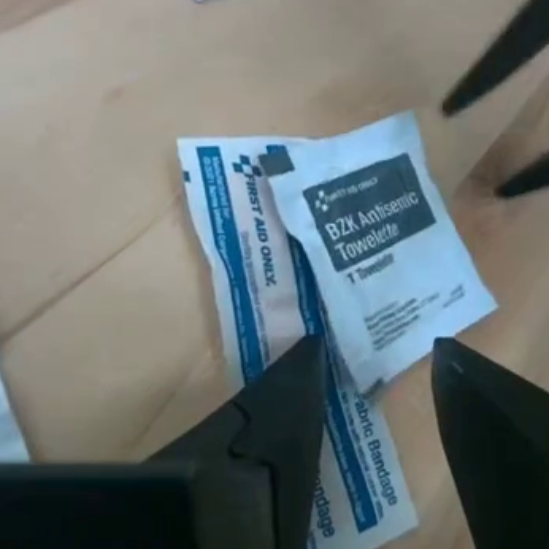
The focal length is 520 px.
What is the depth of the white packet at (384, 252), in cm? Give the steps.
Actual size ≈ 5.3 cm
Edges: (335, 139), (428, 351)
Size in pixels = √((428 − 335)² + (351 − 139)²) = 232 px
Distance = focal length × actual size ÷ size in pixels = 520 × 5.3 ÷ 232 = 11.9 cm
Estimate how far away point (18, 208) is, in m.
0.083
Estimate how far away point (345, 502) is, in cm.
10.1
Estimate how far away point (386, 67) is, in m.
0.129
